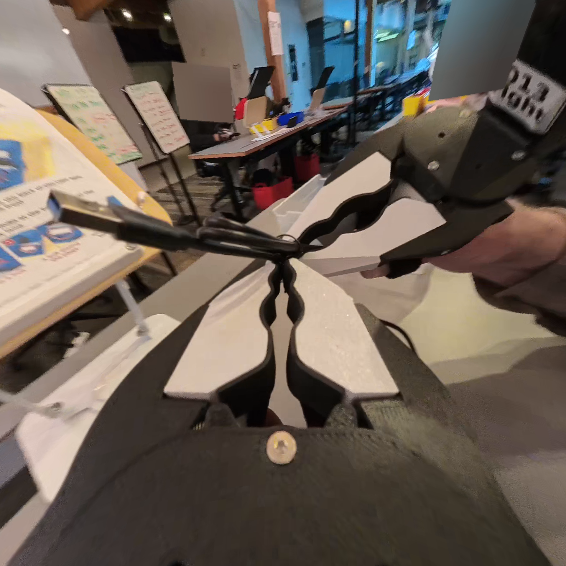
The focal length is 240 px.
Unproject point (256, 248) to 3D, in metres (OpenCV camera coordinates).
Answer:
(-0.011, -0.015, 0.104)

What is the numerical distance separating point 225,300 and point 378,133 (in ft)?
0.491

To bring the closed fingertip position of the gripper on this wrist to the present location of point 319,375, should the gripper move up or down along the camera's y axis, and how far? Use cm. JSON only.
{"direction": "down", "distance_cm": 3.7}

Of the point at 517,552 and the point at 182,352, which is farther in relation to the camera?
the point at 182,352

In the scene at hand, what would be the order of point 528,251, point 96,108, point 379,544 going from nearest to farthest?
1. point 379,544
2. point 528,251
3. point 96,108

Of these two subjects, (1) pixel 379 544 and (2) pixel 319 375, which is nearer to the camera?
(1) pixel 379 544

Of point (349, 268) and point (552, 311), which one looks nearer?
point (349, 268)

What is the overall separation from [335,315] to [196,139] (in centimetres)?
311.7

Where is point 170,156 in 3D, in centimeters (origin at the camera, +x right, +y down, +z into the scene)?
(-68.4, -76.9, 144.9)

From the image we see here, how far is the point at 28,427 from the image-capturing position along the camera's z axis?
308 mm

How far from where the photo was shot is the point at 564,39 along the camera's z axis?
0.295 ft

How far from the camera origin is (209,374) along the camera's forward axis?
2.66 inches

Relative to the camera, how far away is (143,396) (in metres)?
0.062

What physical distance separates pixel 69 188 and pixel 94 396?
0.872ft

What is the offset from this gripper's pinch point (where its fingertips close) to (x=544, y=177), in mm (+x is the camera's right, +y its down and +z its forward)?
(2327, -926, 1974)

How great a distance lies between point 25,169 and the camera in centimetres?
25.4

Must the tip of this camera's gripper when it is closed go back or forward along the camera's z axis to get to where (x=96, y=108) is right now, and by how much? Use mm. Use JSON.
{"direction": "forward", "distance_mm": 946}

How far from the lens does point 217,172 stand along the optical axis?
110.95 inches

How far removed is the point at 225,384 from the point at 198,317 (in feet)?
0.102

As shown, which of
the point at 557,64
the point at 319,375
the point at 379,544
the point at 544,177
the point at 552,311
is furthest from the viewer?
the point at 544,177

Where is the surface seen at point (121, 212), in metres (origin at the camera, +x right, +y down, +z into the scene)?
(-0.045, -0.020, 0.066)

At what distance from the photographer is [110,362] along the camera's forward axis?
367 millimetres

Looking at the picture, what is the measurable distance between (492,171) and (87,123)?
1.474 meters

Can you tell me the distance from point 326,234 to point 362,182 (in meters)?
0.038

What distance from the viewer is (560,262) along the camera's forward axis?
0.599ft

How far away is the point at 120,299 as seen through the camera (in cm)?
192.1

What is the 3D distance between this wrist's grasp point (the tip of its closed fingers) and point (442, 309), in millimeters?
305
